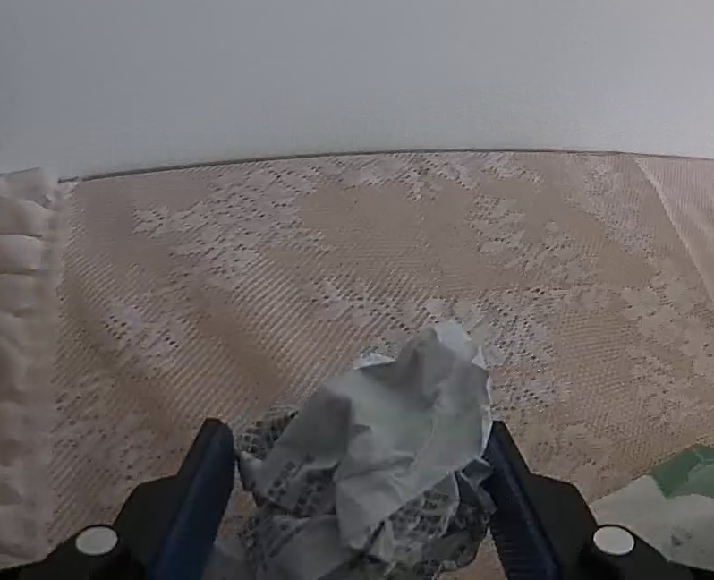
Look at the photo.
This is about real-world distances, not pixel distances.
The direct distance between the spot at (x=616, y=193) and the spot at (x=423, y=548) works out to 238 mm.
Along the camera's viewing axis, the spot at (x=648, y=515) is 146 mm out.
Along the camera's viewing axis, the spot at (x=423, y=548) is 91 mm out.
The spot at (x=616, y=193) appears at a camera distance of 268 mm.
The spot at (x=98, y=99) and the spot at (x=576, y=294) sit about 215 mm from each other.
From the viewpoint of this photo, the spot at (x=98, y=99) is 195 mm away.
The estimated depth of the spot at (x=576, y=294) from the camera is 224 mm.
